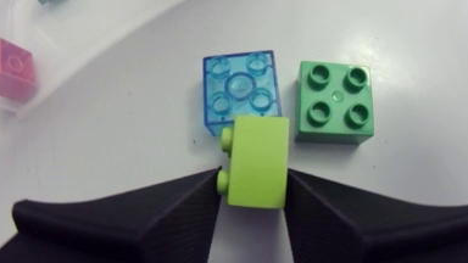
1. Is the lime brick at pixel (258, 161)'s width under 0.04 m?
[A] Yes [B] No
A
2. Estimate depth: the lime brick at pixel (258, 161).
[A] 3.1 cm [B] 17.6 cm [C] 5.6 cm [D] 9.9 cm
D
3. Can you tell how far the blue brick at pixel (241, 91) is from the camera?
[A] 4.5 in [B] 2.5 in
A
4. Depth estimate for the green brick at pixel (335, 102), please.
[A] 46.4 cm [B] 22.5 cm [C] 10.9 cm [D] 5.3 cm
C
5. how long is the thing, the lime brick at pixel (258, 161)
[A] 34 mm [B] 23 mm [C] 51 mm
A
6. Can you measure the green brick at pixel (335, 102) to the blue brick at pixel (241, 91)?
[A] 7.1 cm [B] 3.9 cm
B
